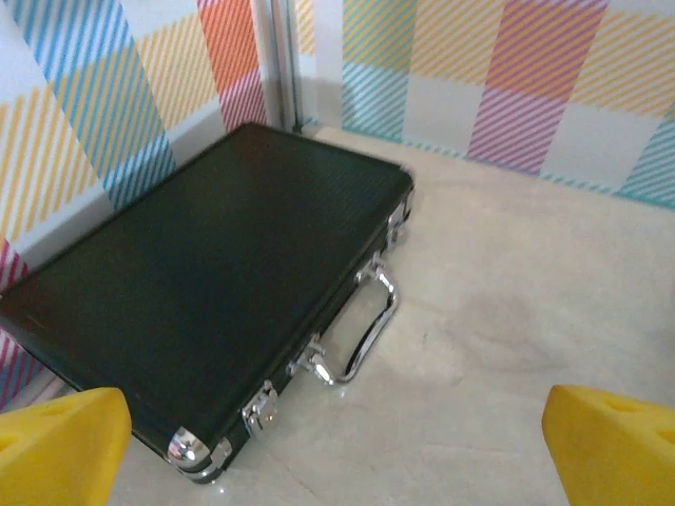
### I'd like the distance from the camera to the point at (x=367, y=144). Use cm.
It's about 54.1 cm away.

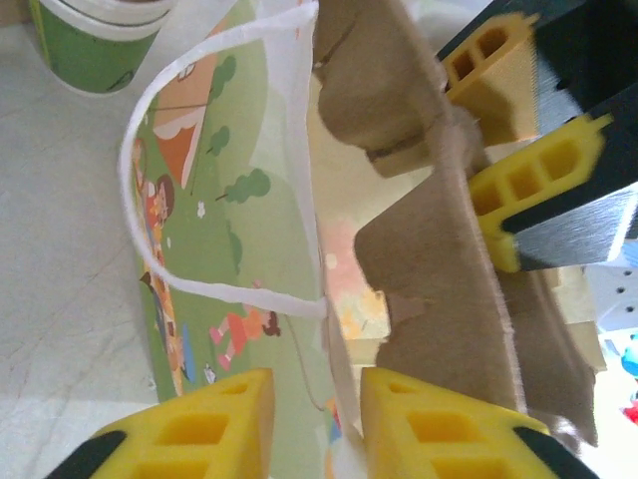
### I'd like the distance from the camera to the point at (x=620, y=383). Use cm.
It's about 71.8 cm away.

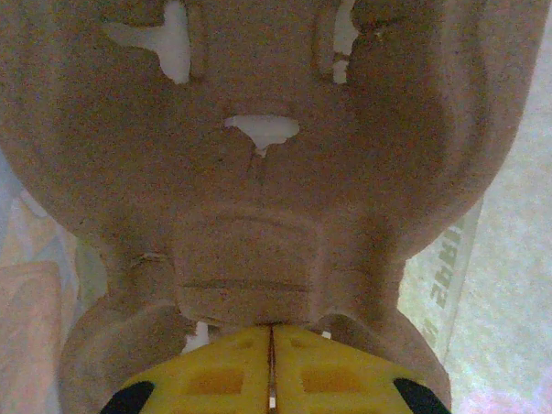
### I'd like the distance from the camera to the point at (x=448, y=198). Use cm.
It's about 7.7 cm away.

